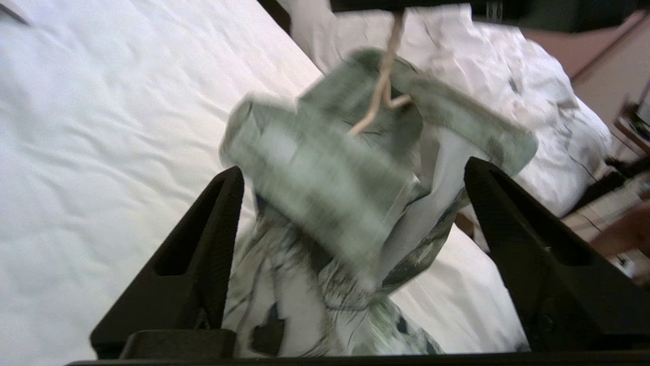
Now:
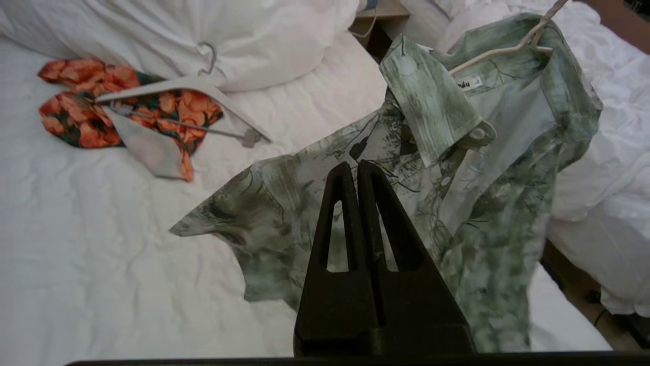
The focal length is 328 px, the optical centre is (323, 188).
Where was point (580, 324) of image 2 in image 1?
[476, 258]
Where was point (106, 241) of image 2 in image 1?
out of view
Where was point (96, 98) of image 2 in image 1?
out of view
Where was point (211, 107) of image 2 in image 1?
out of view
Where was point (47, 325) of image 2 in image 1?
out of view
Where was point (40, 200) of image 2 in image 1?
out of view
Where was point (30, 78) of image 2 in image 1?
out of view
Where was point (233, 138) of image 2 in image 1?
out of view
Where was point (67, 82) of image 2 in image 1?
out of view
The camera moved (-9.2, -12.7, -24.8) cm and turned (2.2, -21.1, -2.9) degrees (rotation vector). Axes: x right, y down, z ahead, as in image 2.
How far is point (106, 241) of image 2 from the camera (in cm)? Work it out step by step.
Match in image 1: out of view, so can't triangulate
Depth ≈ 63.9 cm
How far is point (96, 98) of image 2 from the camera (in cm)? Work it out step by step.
Match in image 1: out of view, so can't triangulate
Depth ≈ 81.4 cm
